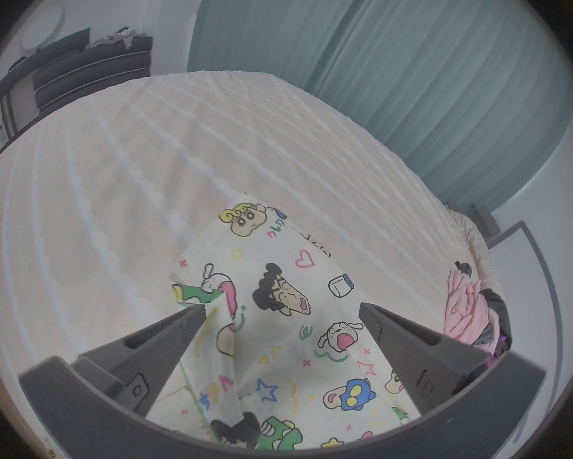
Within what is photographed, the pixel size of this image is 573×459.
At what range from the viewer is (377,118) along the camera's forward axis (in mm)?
922

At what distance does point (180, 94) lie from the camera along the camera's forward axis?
293mm

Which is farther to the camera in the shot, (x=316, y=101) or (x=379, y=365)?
(x=316, y=101)

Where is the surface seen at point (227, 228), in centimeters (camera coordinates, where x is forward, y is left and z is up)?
(16.8, 6.3, 0.1)

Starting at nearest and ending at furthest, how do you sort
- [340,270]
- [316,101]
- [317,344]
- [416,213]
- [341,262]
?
[317,344]
[340,270]
[341,262]
[416,213]
[316,101]

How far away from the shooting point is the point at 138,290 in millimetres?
105

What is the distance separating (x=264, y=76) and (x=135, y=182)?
3.294 feet

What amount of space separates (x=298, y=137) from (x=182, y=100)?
0.294 metres

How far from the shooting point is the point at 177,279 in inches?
4.88

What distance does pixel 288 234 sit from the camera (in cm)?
18.0

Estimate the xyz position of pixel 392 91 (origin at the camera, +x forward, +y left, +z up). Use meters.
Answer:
(0.757, -0.706, 0.898)

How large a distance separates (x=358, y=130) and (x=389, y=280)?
75.2 centimetres

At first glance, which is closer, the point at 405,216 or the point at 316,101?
the point at 405,216

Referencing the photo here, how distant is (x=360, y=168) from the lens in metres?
0.411

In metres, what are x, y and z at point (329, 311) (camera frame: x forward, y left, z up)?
(0.166, -0.047, -0.090)

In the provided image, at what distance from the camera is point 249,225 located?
0.585 ft

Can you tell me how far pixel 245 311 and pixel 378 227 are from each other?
0.909 feet

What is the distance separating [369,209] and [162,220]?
0.344 meters

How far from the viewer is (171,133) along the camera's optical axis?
210 millimetres

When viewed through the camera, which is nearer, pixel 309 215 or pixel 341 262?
pixel 341 262

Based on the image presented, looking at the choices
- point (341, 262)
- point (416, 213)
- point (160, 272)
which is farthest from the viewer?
point (416, 213)

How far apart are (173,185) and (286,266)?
0.532 ft

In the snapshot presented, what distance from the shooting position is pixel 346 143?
0.482 metres
